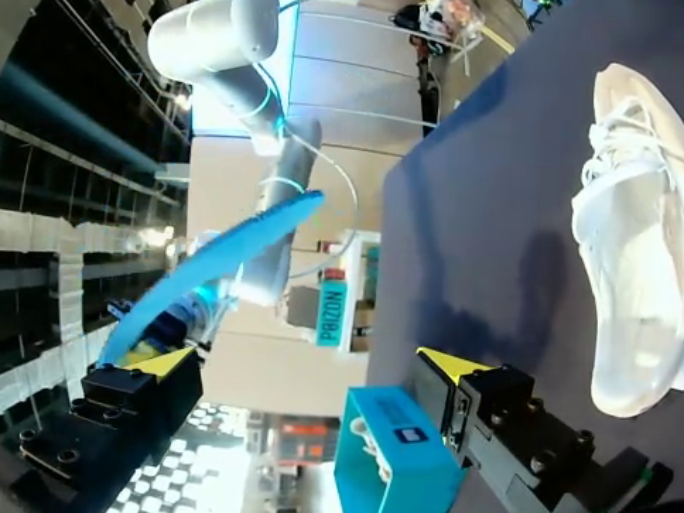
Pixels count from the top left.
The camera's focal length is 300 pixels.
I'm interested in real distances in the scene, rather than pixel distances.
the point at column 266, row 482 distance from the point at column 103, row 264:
5.78m
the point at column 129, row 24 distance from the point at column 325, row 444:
7.96m
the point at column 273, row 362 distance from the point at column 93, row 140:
4.79m
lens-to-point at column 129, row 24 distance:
3.17m
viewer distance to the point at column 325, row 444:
3.76m
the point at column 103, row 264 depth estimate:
4.40m
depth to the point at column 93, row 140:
3.53m
